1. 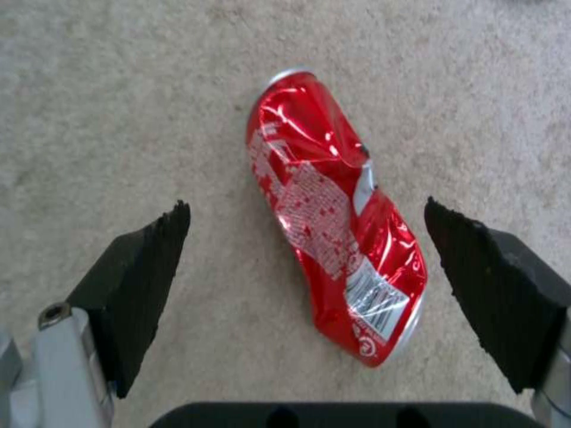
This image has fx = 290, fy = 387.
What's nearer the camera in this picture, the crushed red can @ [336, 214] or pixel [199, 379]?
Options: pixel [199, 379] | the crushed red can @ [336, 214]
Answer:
the crushed red can @ [336, 214]
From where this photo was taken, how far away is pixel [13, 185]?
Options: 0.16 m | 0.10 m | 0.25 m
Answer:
0.16 m
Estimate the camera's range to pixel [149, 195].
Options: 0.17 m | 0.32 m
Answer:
0.17 m
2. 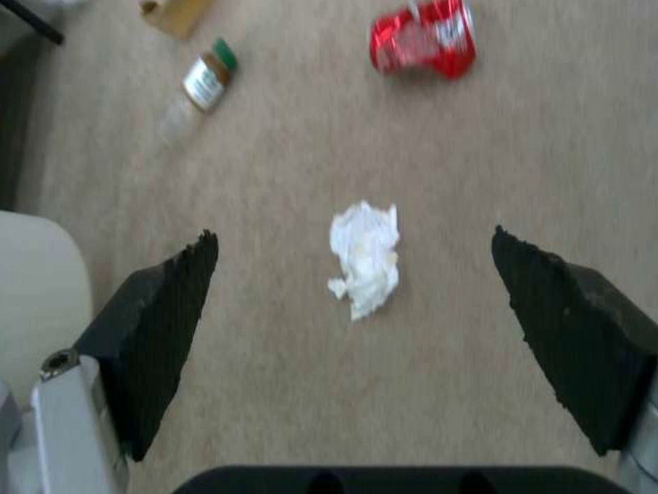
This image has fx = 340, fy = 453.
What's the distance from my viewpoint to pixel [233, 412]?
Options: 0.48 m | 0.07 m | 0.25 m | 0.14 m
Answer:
0.48 m
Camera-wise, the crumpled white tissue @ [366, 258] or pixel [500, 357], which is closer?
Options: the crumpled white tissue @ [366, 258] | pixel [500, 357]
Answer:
pixel [500, 357]
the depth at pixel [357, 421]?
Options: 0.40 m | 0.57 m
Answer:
0.40 m
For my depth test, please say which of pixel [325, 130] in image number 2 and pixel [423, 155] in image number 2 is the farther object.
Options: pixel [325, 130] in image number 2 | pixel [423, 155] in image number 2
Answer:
pixel [325, 130] in image number 2
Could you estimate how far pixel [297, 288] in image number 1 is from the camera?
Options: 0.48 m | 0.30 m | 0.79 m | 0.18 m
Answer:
0.18 m
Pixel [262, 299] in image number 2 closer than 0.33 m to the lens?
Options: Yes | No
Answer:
No
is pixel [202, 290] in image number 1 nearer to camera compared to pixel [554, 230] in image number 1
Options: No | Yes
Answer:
Yes
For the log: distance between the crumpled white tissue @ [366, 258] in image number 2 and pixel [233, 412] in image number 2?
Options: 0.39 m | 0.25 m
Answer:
0.25 m
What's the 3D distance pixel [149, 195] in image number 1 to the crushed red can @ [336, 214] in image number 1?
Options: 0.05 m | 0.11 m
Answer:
0.11 m
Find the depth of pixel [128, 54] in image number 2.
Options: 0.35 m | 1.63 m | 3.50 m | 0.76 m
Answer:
0.76 m
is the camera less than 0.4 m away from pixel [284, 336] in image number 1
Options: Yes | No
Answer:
Yes
